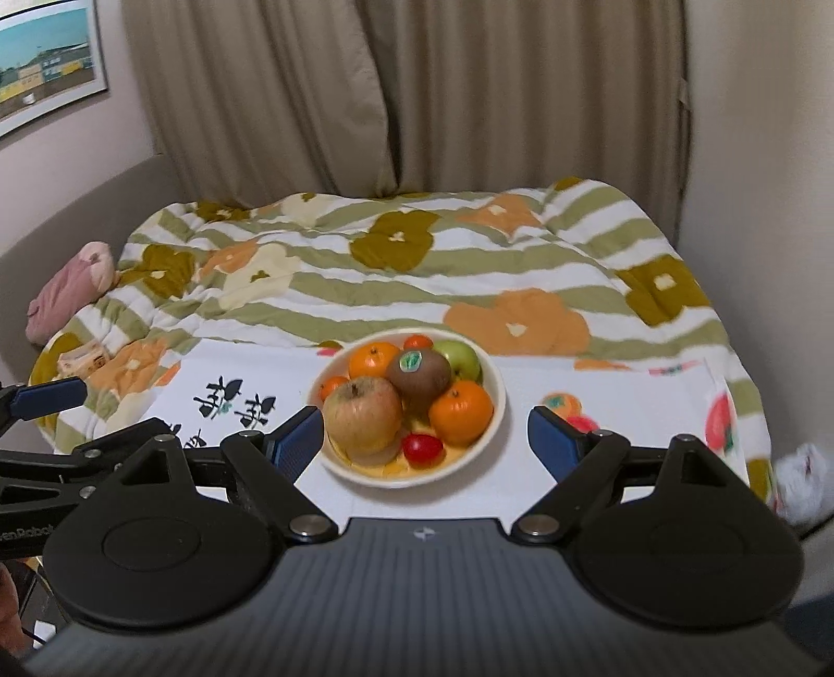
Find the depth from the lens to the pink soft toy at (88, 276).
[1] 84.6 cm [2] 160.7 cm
[1]
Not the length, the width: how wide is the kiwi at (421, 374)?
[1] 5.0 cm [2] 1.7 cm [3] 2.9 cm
[1]
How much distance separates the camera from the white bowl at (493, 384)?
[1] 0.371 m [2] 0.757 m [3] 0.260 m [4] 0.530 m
[1]
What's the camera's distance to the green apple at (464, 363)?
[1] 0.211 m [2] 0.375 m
[2]
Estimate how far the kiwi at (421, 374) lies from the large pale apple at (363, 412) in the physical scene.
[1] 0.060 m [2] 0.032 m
[1]
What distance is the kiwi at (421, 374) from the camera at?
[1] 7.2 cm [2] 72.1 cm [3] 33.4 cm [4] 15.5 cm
[3]
